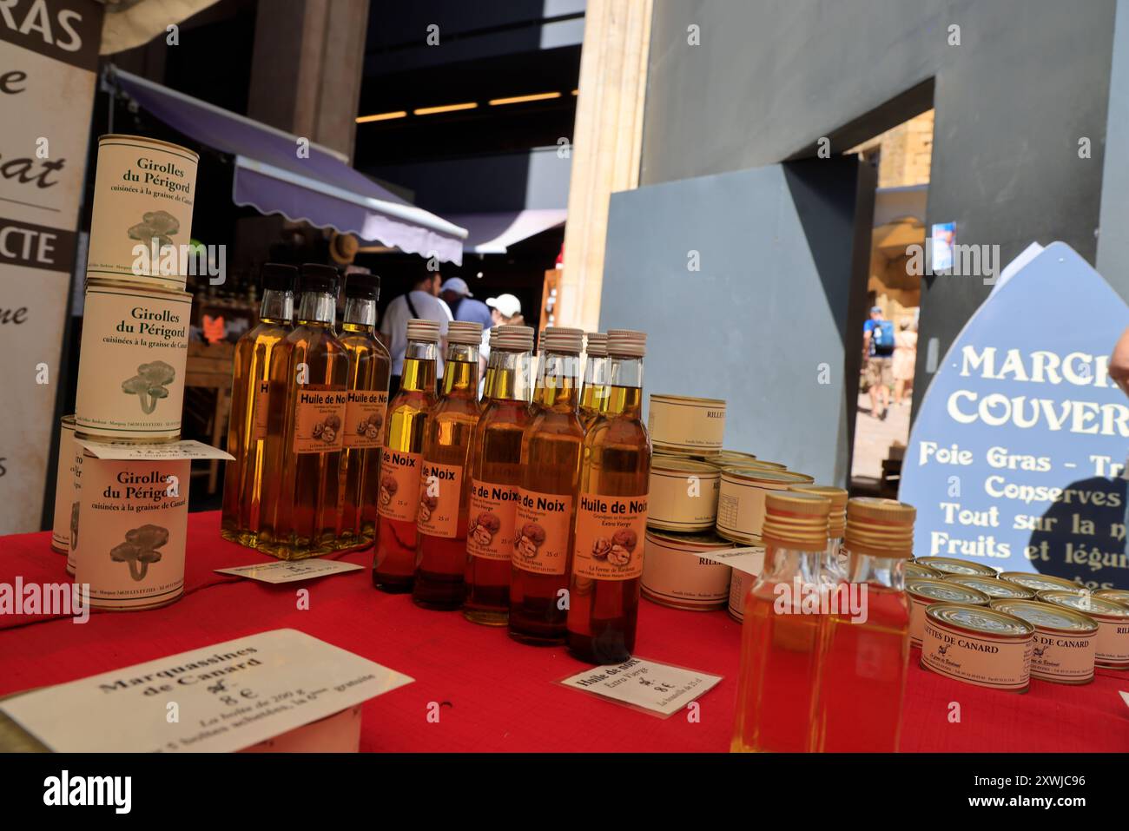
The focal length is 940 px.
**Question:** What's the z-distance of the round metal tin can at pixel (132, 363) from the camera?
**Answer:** Approximately 646 millimeters

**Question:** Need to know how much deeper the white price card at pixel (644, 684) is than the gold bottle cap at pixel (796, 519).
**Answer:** Approximately 135 millimeters

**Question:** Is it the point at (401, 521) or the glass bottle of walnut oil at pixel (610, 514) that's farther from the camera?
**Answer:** The point at (401, 521)

